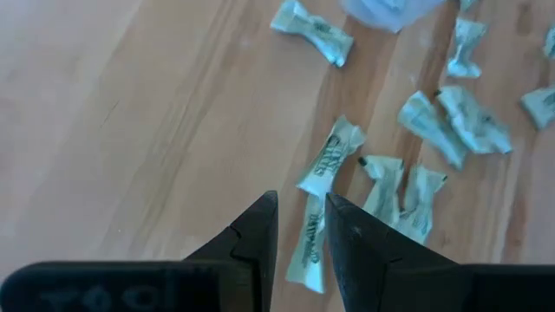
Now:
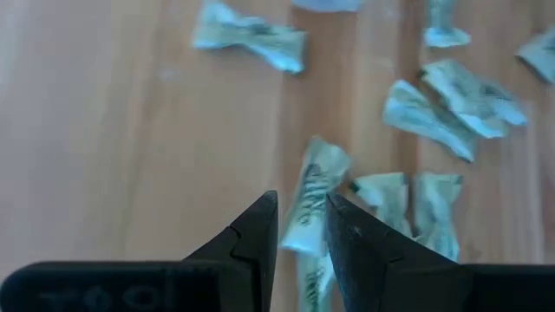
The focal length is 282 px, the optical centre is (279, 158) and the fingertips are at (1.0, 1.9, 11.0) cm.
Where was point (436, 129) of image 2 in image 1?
[437, 136]
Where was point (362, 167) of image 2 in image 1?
[372, 148]
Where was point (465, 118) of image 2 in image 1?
[462, 132]
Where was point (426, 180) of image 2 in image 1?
[419, 171]
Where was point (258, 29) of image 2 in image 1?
[319, 27]
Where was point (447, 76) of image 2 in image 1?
[456, 98]
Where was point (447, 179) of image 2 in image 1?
[436, 175]
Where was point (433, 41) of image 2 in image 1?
[451, 69]
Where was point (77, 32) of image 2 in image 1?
out of view
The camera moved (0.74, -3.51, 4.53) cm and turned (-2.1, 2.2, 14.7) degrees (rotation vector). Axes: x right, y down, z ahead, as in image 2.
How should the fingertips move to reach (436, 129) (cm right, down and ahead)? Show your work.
Same point in image 1: (437, 136)
Lens distortion: small
Corrected for the turn = (437, 136) rotated by (2.1, -2.2, -14.7) degrees = (412, 89)
Shift in y = 89 - 129 = -40 px
Pixels from centre = 89 - 158 = -69 px
Depth = (focal length * move down - pixels from centre * move ahead) / shift = (282 * (-3.51) - (-69) * 4.53) / (-40) = (-989.82 - (-312.57)) / (-40) = -677.25 / (-40) = 16.9 cm
Right of the camera = (x - centre x) * depth / focal length = (436 - 279) * 16.9 / 282 = 9.4 cm
Down from the camera = (y - centre y) * depth / focal length = (129 - 158) * 16.9 / 282 = -1.7 cm
Offset = (right, down, depth) - fingertips = (9.4, -1.7, 16.9) - (1.0, 1.9, 11.0) = (8.4, -3.6, 5.9) cm
Between the fingers? no
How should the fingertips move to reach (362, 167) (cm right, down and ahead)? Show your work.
Same point in image 1: (372, 148)
Lens distortion: small
Corrected for the turn = (372, 148) rotated by (2.1, -2.2, -14.7) degrees = (354, 116)
Shift in y = 116 - 167 = -51 px
Pixels from centre = 116 - 158 = -42 px
Depth = (focal length * move down - pixels from centre * move ahead) / shift = (282 * (-3.51) - (-42) * 4.53) / (-51) = (-989.82 - (-190.26)) / (-51) = -799.56 / (-51) = 15.7 cm
Right of the camera = (x - centre x) * depth / focal length = (362 - 279) * 15.7 / 282 = 4.6 cm
Down from the camera = (y - centre y) * depth / focal length = (167 - 158) * 15.7 / 282 = 0.5 cm
Offset = (right, down, depth) - fingertips = (4.6, 0.5, 15.7) - (1.0, 1.9, 11.0) = (3.6, -1.4, 4.7) cm
Between the fingers? no
